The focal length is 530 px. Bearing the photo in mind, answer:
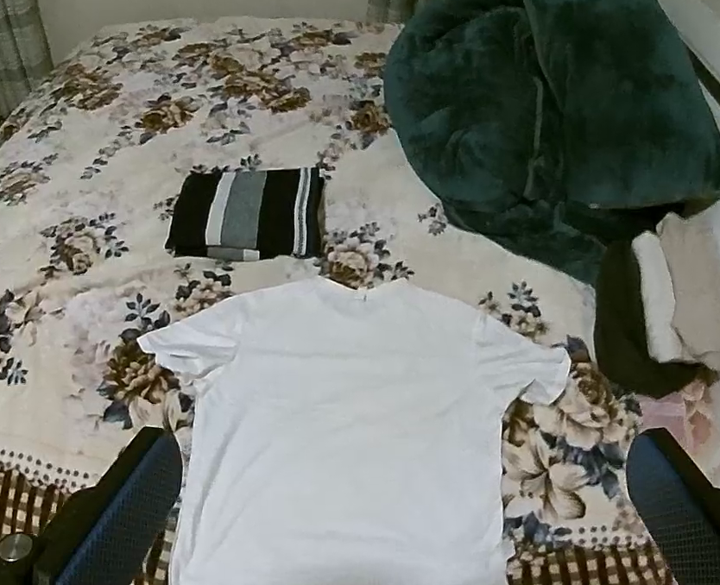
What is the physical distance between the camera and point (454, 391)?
80.3 cm

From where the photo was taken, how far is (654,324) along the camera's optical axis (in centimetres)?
81.3

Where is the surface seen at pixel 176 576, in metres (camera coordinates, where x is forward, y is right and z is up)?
(0.602, -0.250, -0.376)

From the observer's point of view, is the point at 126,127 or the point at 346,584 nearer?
the point at 346,584

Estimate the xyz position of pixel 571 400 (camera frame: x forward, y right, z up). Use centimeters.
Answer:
(79.8, 34.0, -17.8)

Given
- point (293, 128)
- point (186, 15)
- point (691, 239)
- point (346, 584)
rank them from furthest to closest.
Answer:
point (186, 15)
point (293, 128)
point (691, 239)
point (346, 584)

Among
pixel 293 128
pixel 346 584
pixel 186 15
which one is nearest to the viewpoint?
pixel 346 584

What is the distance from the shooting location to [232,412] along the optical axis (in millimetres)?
765

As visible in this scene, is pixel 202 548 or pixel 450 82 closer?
pixel 202 548

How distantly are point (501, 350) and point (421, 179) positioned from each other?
431mm

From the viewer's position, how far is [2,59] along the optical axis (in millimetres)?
1793

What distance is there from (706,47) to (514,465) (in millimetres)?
1058

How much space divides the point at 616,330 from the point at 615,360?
55mm

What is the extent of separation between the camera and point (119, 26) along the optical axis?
1652 mm

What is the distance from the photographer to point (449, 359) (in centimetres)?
83.9

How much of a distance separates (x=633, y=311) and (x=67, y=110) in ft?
4.906

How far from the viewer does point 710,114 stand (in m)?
0.881

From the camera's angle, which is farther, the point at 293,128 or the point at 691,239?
the point at 293,128

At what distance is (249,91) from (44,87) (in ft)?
2.411

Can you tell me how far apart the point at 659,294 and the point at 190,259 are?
0.851 m

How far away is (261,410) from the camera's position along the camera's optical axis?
77.1 centimetres

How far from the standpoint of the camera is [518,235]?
100.2 centimetres

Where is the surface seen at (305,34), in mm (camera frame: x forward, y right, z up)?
(1511, -183, 799)
